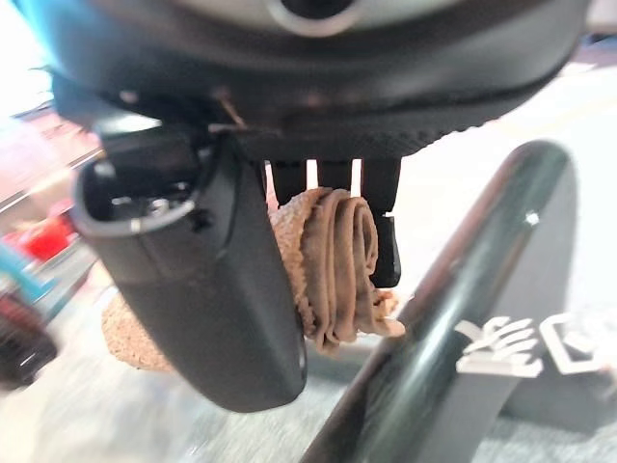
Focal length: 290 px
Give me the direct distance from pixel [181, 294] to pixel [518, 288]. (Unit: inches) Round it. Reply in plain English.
The distance of pixel [181, 294] from pixel [518, 288] is about 6 in.
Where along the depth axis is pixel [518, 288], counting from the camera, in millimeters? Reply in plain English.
The camera sees pixel [518, 288] at a depth of 151 mm.
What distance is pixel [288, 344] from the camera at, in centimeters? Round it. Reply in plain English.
The range from the camera to pixel [288, 344] is 8 cm.
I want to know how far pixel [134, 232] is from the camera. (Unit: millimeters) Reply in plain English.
In camera coordinates, pixel [134, 232] has a depth of 51 mm.
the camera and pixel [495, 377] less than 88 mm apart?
No.
